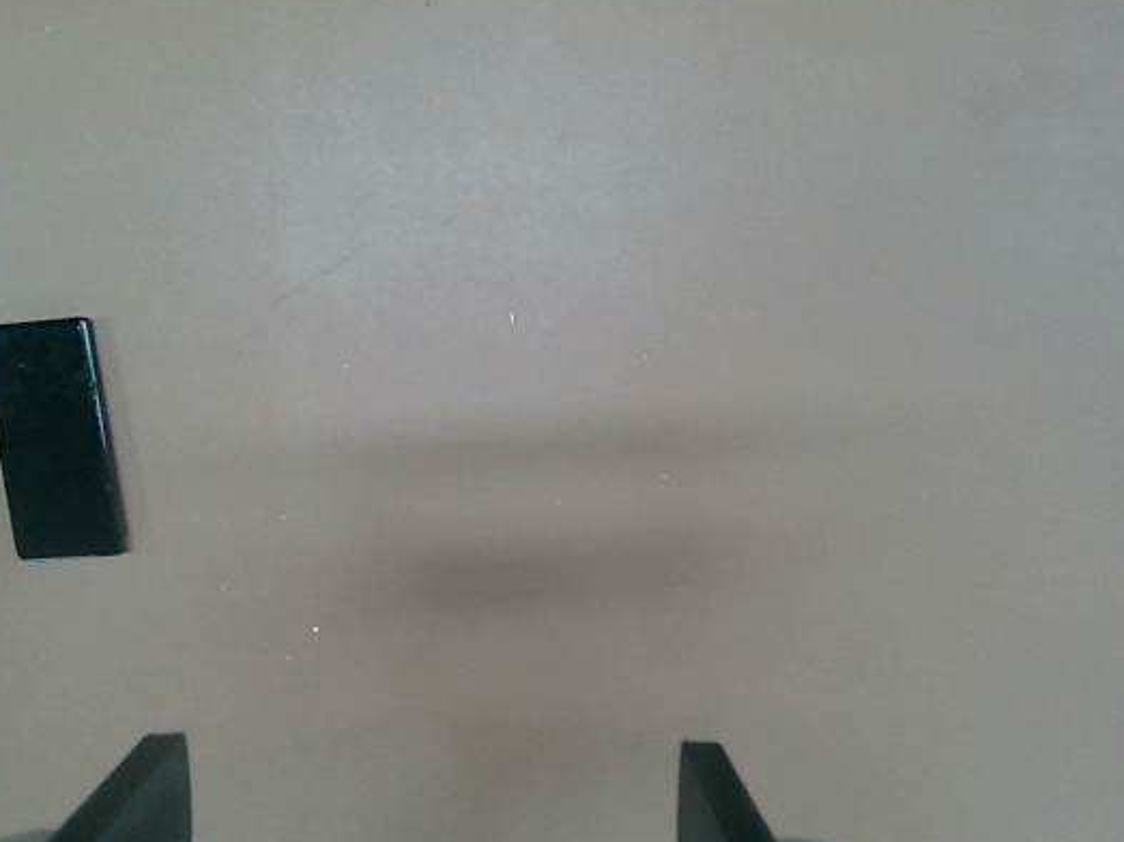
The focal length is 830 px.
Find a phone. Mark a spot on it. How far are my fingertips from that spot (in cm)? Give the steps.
Where the fingertips would meet: pixel (442, 759), depth ≈ 16.4 cm
Phone: pixel (54, 434), depth ≈ 54.2 cm
Forward = object depth − fingertip depth = 54.2 − 16.4 = 37.8 cm
Right of the fingertips ≈ -28.0 cm
Down from the fingertips ≈ -7.4 cm
Straight-line distance = √(forward² + right² + down²) = √(37.8² + (-28.0)² + (-7.4)²) = 47.6 cm
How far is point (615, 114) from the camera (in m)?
0.511
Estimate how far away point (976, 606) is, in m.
0.569
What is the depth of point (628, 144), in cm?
51.4
